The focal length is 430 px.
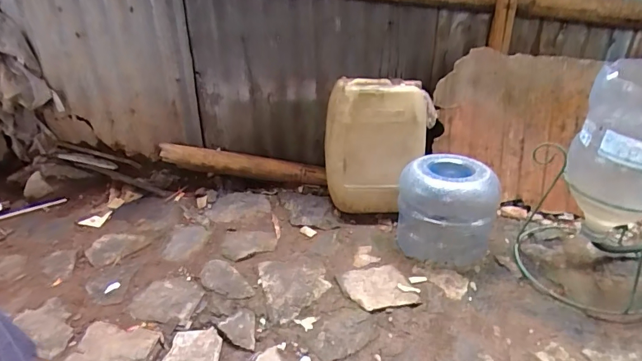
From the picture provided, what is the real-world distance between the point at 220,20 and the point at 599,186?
104.9 centimetres

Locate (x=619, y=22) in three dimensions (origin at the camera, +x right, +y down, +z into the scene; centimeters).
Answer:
(89.6, -47.5, 129.7)

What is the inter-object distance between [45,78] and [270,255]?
876 millimetres

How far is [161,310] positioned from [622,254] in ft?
3.934

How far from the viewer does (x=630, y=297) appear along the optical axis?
102.4cm

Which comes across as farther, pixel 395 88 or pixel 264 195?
pixel 264 195

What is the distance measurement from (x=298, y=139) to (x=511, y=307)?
886 mm

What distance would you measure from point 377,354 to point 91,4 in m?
1.185

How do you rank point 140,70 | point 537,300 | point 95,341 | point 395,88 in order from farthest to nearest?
point 140,70 → point 395,88 → point 537,300 → point 95,341

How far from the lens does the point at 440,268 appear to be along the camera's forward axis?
113.7 centimetres

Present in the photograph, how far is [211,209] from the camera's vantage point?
1.335 meters

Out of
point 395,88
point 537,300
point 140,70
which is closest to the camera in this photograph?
point 537,300

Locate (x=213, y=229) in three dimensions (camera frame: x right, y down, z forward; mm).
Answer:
(-319, 145, 1282)

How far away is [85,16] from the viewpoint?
1.227 m

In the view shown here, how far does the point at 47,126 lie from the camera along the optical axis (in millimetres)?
1419

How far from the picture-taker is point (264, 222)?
130.5cm

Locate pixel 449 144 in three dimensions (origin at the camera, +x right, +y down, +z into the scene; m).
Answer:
(0.412, -0.115, 1.382)

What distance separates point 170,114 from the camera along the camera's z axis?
1.395 meters

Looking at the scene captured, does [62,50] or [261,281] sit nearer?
[261,281]

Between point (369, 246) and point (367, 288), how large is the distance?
0.164m

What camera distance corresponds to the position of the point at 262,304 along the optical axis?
1.036 meters

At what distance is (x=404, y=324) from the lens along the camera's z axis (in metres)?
1.002

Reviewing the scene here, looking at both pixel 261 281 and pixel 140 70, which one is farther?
pixel 140 70
